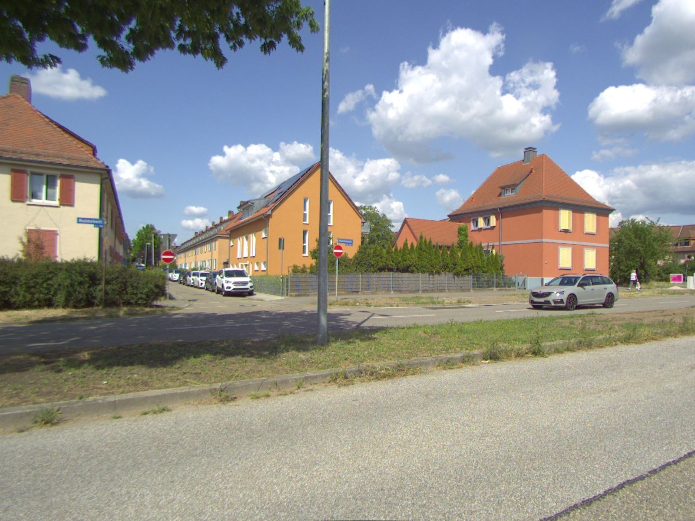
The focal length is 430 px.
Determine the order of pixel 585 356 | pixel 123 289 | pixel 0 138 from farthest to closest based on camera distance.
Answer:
pixel 0 138 > pixel 123 289 > pixel 585 356

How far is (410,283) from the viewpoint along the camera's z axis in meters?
27.1

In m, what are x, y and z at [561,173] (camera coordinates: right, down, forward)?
(17.71, -6.88, 34.50)

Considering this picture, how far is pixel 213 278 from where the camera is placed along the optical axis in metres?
31.1

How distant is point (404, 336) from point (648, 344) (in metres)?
4.62

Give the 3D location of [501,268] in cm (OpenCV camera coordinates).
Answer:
(1144, 56, 3121)

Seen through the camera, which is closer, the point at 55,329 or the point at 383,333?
the point at 383,333

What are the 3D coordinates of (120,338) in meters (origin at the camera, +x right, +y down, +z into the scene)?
(-4.63, 1.54, 9.01)

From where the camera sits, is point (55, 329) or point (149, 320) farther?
point (149, 320)

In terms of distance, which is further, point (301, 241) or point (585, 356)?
point (301, 241)

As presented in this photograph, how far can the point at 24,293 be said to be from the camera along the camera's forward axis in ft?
48.5

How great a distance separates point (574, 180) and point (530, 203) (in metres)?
6.48

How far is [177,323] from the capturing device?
11776mm

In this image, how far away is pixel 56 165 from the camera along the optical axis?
21608 millimetres

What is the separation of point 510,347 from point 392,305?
10518mm

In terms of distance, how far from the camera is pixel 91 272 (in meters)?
15.6

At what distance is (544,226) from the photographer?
1211 inches

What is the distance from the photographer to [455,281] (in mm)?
28828

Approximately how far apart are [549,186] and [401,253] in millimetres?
14005

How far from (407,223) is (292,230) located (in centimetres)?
1052

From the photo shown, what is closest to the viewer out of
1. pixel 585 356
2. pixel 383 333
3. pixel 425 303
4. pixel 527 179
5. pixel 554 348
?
pixel 585 356

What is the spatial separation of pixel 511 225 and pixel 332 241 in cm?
1835

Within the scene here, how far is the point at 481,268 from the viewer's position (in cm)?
3019
